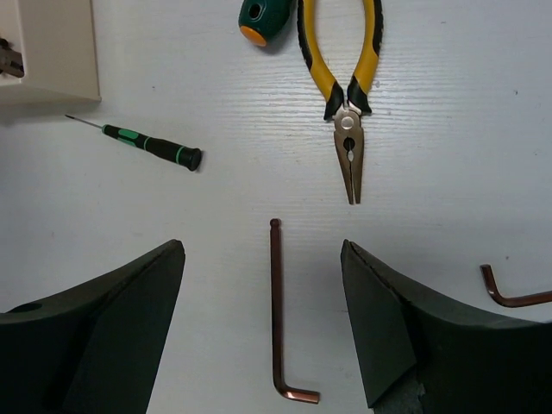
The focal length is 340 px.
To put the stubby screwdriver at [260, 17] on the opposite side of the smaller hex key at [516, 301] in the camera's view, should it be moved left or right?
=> right
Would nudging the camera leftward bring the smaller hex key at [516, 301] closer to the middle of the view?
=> no
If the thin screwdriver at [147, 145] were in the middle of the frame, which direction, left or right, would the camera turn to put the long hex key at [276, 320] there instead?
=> right
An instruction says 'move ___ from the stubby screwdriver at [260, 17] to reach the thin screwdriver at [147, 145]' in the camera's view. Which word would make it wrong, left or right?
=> right
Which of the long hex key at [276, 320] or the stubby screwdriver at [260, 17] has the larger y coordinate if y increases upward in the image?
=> the stubby screwdriver
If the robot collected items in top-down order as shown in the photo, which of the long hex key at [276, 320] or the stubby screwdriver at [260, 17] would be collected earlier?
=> the stubby screwdriver
